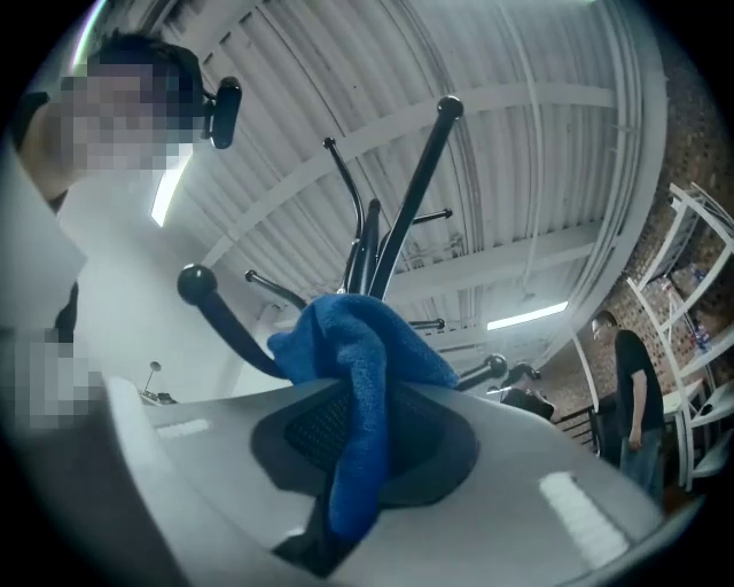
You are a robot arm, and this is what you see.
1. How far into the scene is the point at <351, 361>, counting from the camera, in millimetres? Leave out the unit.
94
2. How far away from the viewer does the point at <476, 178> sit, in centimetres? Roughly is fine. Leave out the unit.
126
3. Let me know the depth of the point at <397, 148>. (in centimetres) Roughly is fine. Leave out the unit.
119
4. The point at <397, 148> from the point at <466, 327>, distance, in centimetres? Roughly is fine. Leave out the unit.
328
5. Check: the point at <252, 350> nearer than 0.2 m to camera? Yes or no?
yes
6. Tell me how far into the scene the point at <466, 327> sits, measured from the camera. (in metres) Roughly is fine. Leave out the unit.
3.23
